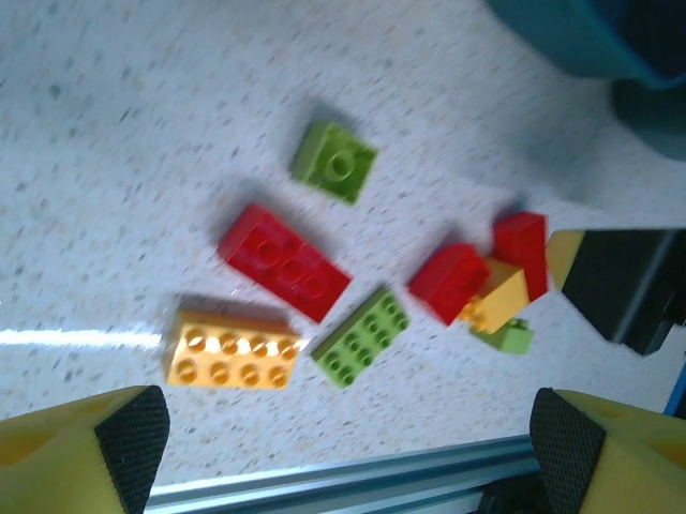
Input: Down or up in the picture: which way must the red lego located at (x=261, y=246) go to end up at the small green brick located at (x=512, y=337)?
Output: Down
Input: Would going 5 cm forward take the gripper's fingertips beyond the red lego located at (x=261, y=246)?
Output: No
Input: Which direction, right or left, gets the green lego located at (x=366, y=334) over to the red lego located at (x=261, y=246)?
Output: Left
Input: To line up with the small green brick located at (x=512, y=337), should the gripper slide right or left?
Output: Right
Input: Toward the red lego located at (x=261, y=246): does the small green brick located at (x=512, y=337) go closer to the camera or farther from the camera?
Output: Closer
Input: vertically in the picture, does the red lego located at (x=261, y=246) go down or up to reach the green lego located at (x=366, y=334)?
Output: Down
